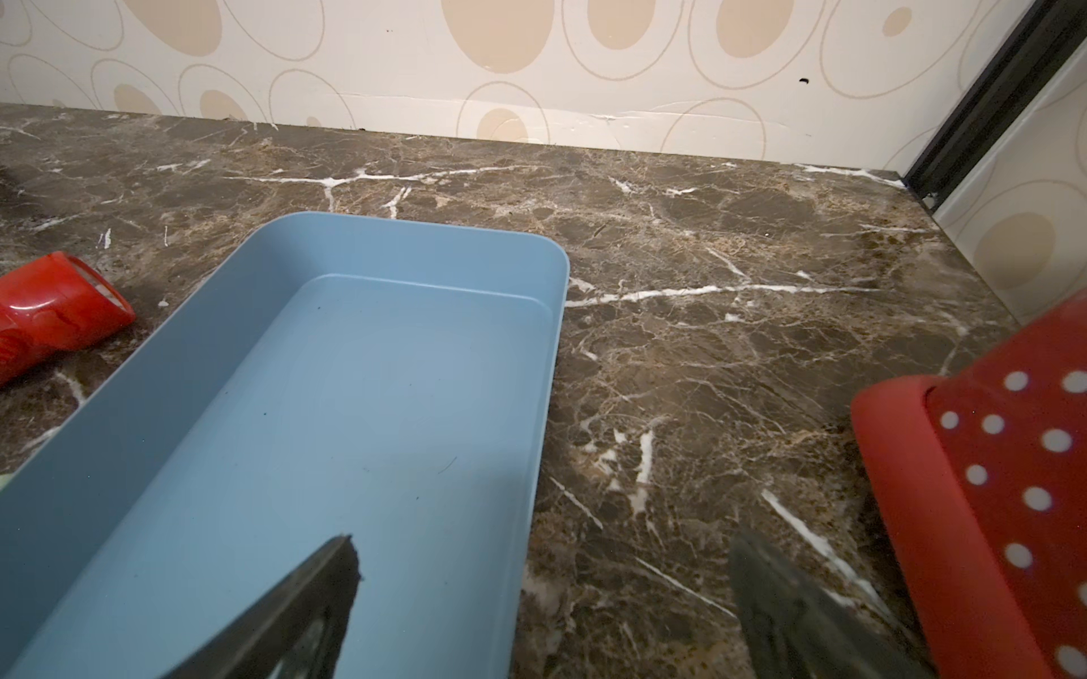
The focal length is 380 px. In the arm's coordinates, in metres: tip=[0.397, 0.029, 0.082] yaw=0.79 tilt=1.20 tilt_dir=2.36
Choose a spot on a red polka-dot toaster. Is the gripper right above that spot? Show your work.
Red polka-dot toaster: at (975, 442)
Going straight down, the gripper lands at: (543, 607)
Offset right in the image: about 0.152 m
Offset up in the image: about 0.039 m
Image right, in the arm's axes = (cos(yaw), sin(yaw)) = (cos(0.79), sin(0.79)) = (0.704, 0.710)
Image up, in the arm's axes = (-sin(yaw), cos(yaw)) = (-0.710, 0.704)
Move = offset right * image right + offset up * image up = 0.152 * (0.704, 0.710) + 0.039 * (-0.710, 0.704) = (0.079, 0.135) m
New position = tip + move = (0.397, 0.029) + (0.079, 0.135) = (0.476, 0.164) m
Length of the move = sqrt(0.079^2 + 0.135^2) = 0.156 m
Lined up (within 0.02 m)? 0.156 >= 0.02, so no
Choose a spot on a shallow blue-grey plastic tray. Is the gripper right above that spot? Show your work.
Shallow blue-grey plastic tray: at (334, 397)
Going straight down, the gripper lands at: (543, 607)
Offset right in the image: about -0.110 m
Offset up in the image: about 0.085 m
Image right, in the arm's axes = (cos(yaw), sin(yaw)) = (cos(0.79), sin(0.79)) = (0.704, 0.710)
Image up, in the arm's axes = (-sin(yaw), cos(yaw)) = (-0.710, 0.704)
Move = offset right * image right + offset up * image up = -0.110 * (0.704, 0.710) + 0.085 * (-0.710, 0.704) = (-0.138, -0.018) m
New position = tip + move = (0.397, 0.029) + (-0.138, -0.018) = (0.259, 0.011) m
Length of the move = sqrt((-0.138)^2 + (-0.018)^2) = 0.139 m
Lined up (within 0.02 m)? 0.139 >= 0.02, so no
